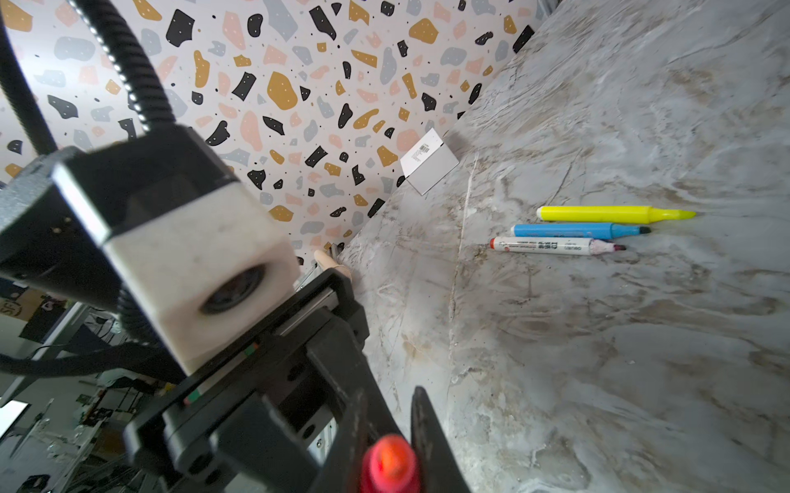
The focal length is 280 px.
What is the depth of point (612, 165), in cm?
29.5
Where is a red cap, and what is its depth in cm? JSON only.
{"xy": [391, 475], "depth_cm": 6.1}
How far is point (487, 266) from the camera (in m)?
0.342
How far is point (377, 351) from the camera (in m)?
0.402
